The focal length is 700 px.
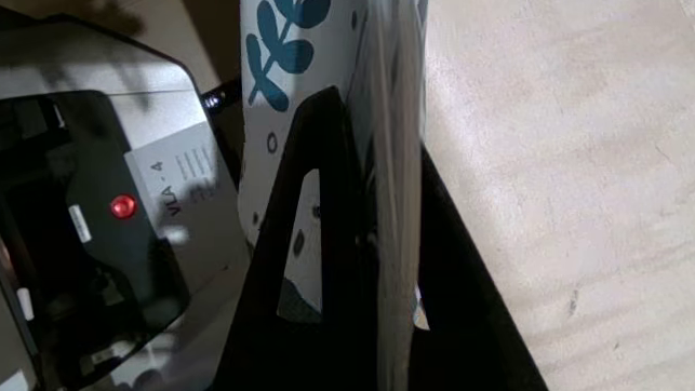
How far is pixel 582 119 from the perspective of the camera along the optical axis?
273 millimetres

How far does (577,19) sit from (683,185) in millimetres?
75

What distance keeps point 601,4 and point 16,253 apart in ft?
1.43

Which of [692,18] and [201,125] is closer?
[692,18]

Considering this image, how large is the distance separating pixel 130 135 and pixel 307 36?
0.67 m

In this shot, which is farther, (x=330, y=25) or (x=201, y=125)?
(x=201, y=125)

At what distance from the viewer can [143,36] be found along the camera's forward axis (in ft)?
3.25

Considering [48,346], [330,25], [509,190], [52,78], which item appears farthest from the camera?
[52,78]

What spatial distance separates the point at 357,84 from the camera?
112mm

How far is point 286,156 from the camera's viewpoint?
10.3 centimetres

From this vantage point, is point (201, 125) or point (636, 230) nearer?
point (636, 230)

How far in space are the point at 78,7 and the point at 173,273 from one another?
474 mm

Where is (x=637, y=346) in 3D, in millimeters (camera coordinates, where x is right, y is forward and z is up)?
(108, 278, -56)

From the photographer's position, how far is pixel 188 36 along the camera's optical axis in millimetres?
994

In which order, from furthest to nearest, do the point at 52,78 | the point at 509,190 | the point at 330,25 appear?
the point at 52,78 → the point at 509,190 → the point at 330,25

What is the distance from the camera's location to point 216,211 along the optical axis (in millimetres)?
750

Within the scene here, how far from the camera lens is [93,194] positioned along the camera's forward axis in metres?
0.75

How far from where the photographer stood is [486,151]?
0.881 ft

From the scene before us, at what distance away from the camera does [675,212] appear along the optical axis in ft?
0.91

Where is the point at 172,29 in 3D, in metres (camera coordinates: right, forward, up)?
(-0.257, 0.992, 0.245)

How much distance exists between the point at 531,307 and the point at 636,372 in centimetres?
4.7

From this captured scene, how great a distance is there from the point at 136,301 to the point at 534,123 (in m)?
0.59

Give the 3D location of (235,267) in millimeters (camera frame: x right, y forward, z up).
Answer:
(-122, 756, -75)
